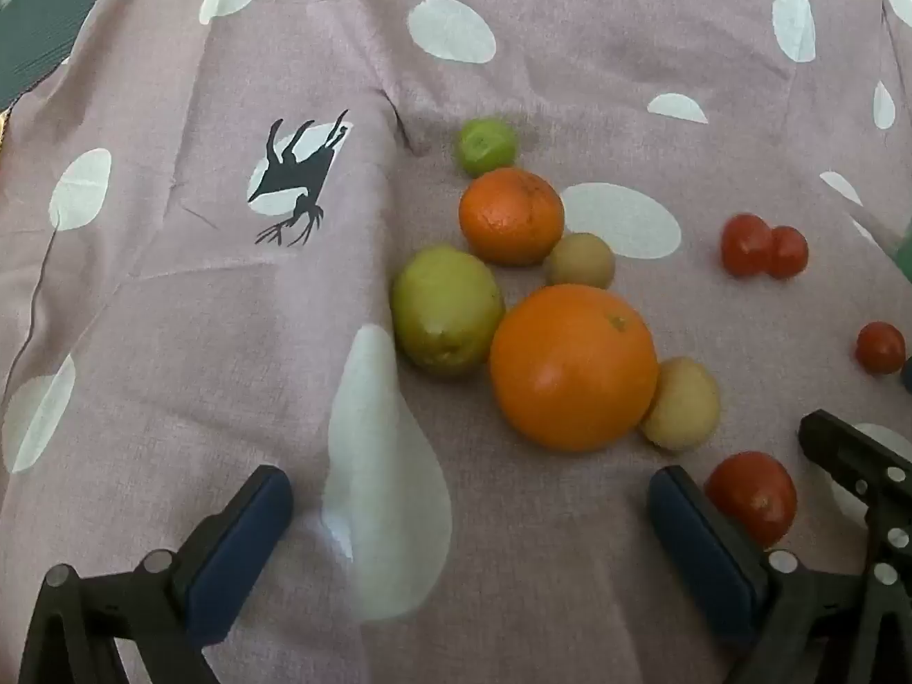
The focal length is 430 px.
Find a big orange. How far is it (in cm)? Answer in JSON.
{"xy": [573, 366], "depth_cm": 9.5}
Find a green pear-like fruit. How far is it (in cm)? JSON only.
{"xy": [446, 320], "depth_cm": 11.4}
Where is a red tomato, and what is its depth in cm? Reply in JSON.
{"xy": [752, 495], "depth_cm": 8.3}
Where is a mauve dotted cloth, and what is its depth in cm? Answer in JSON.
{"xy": [194, 313], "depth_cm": 14.7}
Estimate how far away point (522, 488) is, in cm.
10.8
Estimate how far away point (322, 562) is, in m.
0.093
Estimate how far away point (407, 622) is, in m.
0.063
